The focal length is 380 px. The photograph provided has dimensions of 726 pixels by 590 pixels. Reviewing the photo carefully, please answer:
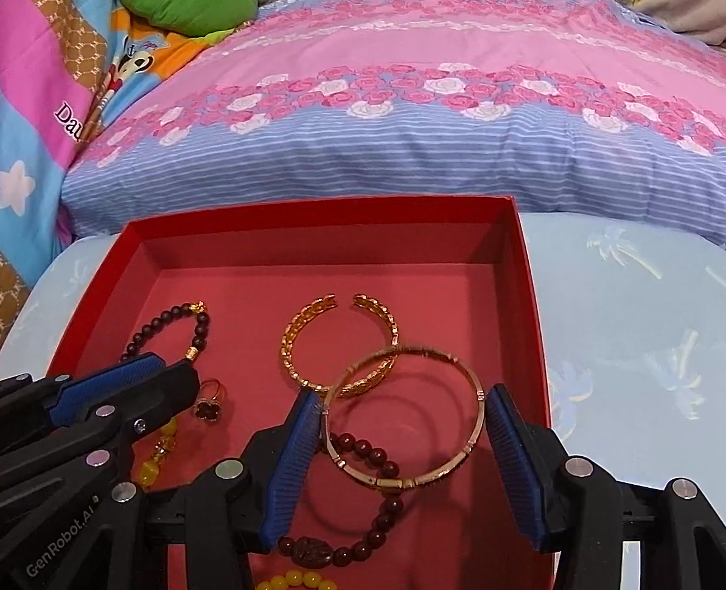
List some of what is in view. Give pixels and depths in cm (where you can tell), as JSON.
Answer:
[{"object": "table", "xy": [669, 356], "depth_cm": 14.6}, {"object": "red tray", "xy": [523, 284], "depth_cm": 14.2}, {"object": "bangle", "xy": [465, 454]}]

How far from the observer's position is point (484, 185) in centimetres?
24.7

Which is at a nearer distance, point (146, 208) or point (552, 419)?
point (552, 419)

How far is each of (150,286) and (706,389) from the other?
0.351m

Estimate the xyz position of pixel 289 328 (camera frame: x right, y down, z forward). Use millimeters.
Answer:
(-38, 17, 191)

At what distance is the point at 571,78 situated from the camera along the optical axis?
29.2 cm

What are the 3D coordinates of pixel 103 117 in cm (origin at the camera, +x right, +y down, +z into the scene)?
(-38.1, -25.3, 40.2)

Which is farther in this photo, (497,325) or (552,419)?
(497,325)

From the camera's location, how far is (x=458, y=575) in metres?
0.113

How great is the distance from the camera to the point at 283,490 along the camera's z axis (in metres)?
0.078

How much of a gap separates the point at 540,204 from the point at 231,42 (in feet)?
2.062

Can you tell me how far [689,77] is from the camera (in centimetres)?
32.4

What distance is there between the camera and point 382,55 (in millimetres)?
365

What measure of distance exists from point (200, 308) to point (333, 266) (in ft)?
0.280

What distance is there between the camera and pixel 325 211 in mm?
192

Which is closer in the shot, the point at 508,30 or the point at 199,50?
the point at 508,30

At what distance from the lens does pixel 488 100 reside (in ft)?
0.872

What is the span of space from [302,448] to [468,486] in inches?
3.09
